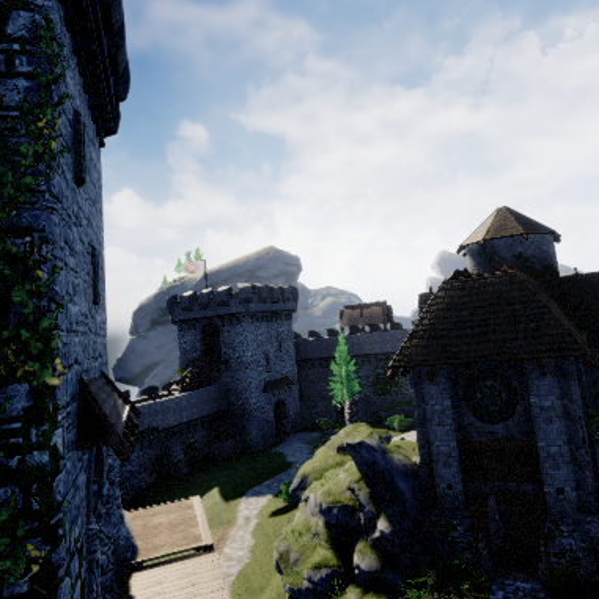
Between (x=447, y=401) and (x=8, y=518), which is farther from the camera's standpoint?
(x=447, y=401)

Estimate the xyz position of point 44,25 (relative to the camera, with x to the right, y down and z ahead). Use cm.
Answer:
(-442, -482, 877)

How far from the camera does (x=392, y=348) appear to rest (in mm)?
62128

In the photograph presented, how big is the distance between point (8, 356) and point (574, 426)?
55.0 feet

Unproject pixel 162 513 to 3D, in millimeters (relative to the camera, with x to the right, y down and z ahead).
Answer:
(-4878, 7701, 20180)

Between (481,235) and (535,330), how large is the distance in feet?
46.0

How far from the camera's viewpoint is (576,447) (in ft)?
55.8

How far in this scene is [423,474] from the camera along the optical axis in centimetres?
1970

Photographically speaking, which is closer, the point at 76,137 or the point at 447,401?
the point at 76,137

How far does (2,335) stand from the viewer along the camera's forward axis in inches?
324

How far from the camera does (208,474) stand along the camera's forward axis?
4801cm

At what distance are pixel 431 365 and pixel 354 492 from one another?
6319mm

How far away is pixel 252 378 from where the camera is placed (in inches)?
2212

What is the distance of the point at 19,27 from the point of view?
8614 mm

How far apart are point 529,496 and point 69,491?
1505cm

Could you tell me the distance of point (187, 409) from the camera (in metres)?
51.8

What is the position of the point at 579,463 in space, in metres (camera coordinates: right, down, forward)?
(9.57, 5.48, 16.98)

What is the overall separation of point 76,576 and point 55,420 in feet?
10.4

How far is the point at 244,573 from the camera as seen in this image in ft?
89.7

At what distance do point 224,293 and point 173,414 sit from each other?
13.5 m

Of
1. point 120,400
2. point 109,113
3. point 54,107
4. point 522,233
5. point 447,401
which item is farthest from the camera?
point 522,233

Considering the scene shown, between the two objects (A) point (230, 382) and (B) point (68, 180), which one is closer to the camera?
(B) point (68, 180)

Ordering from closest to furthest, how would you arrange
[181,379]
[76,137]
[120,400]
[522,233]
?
1. [76,137]
2. [120,400]
3. [522,233]
4. [181,379]
